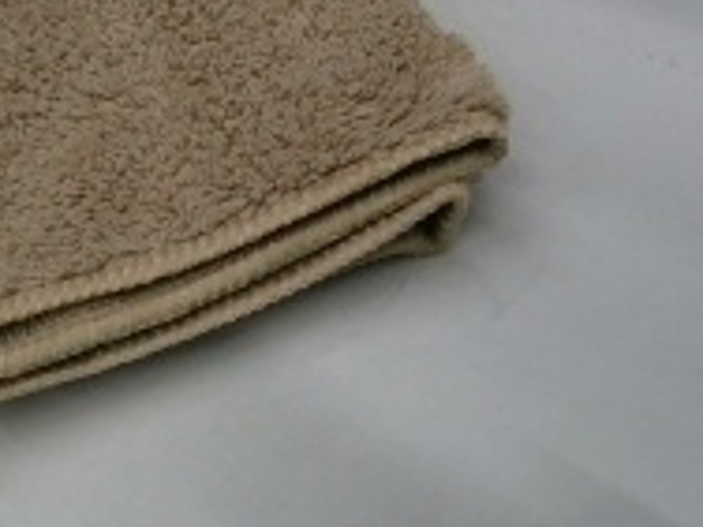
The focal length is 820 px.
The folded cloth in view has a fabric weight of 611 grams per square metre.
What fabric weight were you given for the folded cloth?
611 grams per square metre

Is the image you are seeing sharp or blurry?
Blurry

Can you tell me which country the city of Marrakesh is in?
Morocco

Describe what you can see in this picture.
A folded brown, fluffy cloth with stitched edges lies on a plain pale grey surface.

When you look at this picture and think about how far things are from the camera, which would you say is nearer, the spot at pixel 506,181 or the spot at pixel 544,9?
the spot at pixel 506,181

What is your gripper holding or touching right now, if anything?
No gripper is visible in the picture, so I can't see it holding or touching anything.

